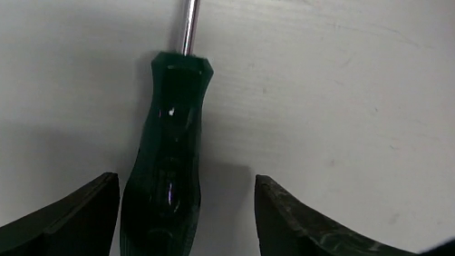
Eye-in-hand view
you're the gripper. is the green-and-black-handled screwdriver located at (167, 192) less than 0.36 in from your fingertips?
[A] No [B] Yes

A

